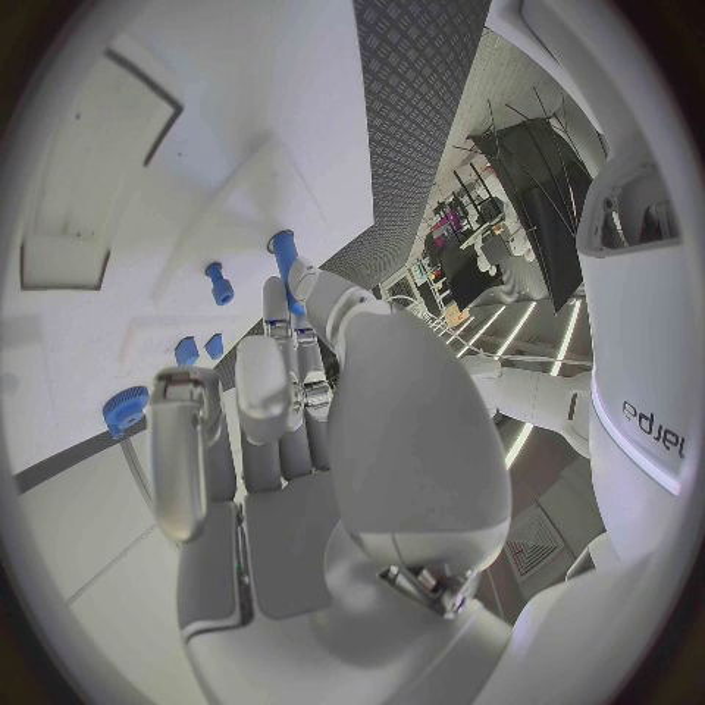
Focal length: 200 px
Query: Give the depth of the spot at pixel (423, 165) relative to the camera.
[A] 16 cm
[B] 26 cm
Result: [A] 16 cm
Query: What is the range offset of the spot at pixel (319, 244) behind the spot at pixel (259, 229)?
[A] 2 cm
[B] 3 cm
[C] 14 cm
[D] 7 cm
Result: [D] 7 cm
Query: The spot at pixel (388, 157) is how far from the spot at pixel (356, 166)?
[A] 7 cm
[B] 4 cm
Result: [B] 4 cm
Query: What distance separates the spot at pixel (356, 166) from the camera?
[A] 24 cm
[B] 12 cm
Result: [B] 12 cm
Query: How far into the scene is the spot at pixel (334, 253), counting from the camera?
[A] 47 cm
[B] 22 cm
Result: [B] 22 cm
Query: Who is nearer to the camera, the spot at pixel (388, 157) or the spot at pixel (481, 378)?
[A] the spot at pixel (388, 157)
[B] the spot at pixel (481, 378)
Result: [A] the spot at pixel (388, 157)
